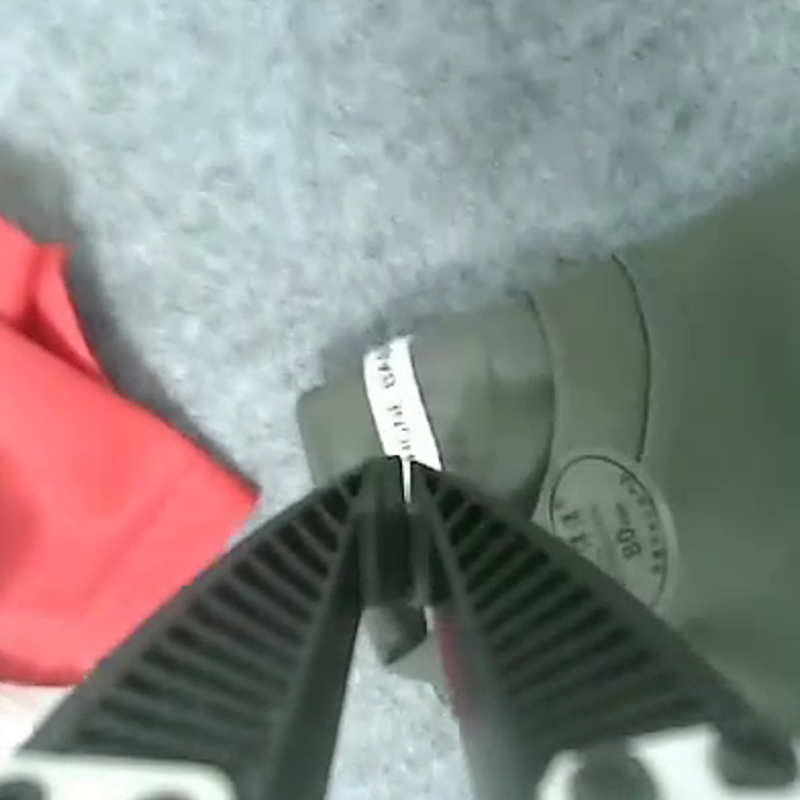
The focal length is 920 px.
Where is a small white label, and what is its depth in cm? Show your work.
Location: (394, 411)
Edges: (373, 414), (422, 402)
Span in pixels = √((422 - 373)² + (414 - 402)²) = 50 px
Physical span ≈ 1.1 cm
Distance from the camera = focal length · physical span / span in pixels = 920 · 1.1 / 50 = 20.2 cm
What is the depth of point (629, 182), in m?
0.194
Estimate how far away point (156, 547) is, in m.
0.200
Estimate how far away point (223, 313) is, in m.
0.206
